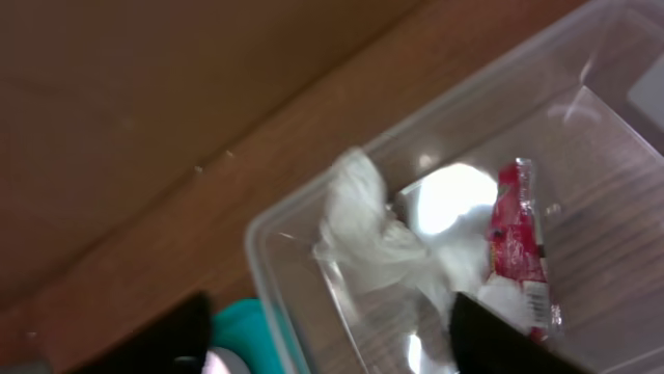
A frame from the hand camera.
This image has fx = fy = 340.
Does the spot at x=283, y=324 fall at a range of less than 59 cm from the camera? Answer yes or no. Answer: yes
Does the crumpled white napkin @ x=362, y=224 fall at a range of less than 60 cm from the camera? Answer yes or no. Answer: yes
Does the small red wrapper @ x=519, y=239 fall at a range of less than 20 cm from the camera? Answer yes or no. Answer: no
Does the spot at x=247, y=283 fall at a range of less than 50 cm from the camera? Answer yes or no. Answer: yes
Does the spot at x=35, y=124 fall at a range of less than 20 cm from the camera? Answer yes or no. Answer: no
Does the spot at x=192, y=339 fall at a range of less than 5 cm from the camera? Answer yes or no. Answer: no
